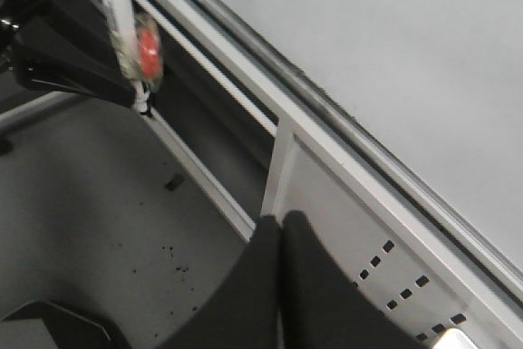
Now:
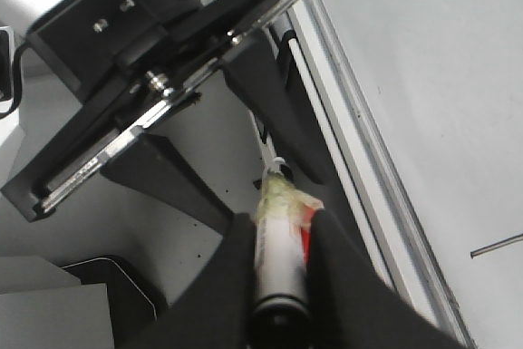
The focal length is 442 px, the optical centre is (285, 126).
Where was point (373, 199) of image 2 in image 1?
[228, 53]
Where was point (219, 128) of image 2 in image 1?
[114, 149]
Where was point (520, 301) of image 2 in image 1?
[319, 17]
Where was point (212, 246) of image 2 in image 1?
[144, 256]
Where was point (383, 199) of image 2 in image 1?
[236, 49]
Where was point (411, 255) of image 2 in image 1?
[269, 76]
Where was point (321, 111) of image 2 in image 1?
[172, 24]
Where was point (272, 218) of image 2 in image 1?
moved
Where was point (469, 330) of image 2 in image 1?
[313, 83]
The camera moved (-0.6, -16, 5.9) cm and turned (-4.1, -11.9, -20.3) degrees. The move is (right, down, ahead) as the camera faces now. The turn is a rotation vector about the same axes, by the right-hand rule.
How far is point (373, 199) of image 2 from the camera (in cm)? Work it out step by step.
Same point in image 1: (228, 53)
Lens distortion: small
With the camera's turn undone = (228, 53) rotated by (4.1, 11.9, 20.3) degrees = (353, 21)
Parallax in y = 21 - 199 = -178 px
Pixels from centre = 21 - 126 = -105 px
Depth = (focal length × move down - pixels from centre × move ahead) / parallax = (442 × (-16) - (-105) × 5.9) / (-178) = (-7072 - (-619.5)) / (-178) = -6452.5 / (-178) = 36.2 cm
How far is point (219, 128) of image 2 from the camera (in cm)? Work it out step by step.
Same point in image 1: (114, 149)
Lens distortion: small
With the camera's turn undone = (114, 149) rotated by (4.1, 11.9, 20.3) degrees = (219, 76)
Parallax in y = 76 - 128 = -52 px
Pixels from centre = 76 - 126 = -50 px
Depth = (focal length × move down - pixels from centre × move ahead) / parallax = (442 × (-16) - (-50) × 5.9) / (-52) = (-7072 - (-295)) / (-52) = -6777 / (-52) = 130.3 cm
